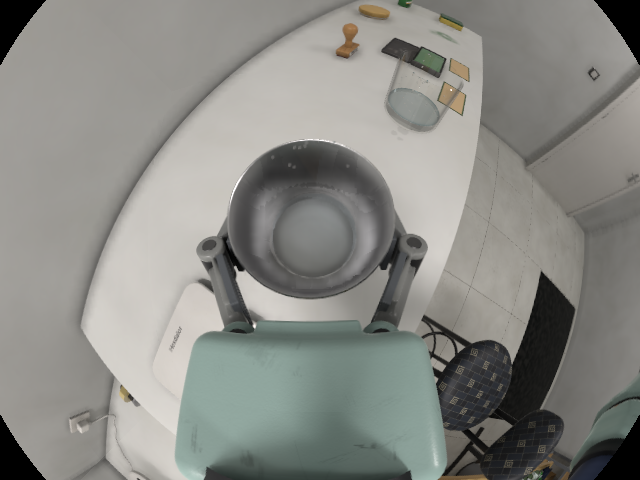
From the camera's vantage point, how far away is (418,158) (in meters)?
0.294

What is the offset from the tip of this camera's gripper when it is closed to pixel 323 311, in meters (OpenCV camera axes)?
(0.009, 0.099, 0.113)

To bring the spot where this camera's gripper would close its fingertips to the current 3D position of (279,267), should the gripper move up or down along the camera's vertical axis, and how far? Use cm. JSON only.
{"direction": "down", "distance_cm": 3.3}

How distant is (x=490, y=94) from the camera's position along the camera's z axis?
113.2 cm

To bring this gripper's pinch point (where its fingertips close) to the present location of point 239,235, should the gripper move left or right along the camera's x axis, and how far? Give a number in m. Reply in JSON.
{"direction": "left", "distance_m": 0.035}

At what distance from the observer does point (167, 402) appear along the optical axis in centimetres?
21.1

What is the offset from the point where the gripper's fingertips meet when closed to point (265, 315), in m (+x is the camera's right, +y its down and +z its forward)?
(-0.060, 0.105, 0.111)

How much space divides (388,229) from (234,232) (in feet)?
0.241

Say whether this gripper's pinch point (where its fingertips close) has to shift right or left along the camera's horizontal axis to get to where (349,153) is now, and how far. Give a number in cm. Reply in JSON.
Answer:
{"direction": "right", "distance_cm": 2.0}

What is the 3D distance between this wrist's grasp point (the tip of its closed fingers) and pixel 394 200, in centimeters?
18.0

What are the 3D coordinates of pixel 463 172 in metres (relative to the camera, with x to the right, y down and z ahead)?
(0.232, -0.109, 0.291)

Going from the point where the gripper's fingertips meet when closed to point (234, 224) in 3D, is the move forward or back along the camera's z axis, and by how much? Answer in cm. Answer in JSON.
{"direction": "back", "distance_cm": 3.4}

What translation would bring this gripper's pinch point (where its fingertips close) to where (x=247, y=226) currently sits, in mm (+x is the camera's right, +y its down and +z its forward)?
(-35, 8, -19)

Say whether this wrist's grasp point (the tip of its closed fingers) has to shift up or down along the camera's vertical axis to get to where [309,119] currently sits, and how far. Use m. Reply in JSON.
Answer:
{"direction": "up", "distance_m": 0.172}

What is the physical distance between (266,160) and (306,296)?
7.2 cm

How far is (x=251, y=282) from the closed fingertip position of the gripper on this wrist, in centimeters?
15.7

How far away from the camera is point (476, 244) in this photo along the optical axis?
47.65 inches

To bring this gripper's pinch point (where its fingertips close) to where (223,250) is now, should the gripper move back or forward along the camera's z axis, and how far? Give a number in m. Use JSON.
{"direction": "back", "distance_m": 0.037}

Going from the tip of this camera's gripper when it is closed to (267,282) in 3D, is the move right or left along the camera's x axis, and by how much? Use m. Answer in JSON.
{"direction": "left", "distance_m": 0.018}

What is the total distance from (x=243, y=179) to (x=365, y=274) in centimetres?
7.5
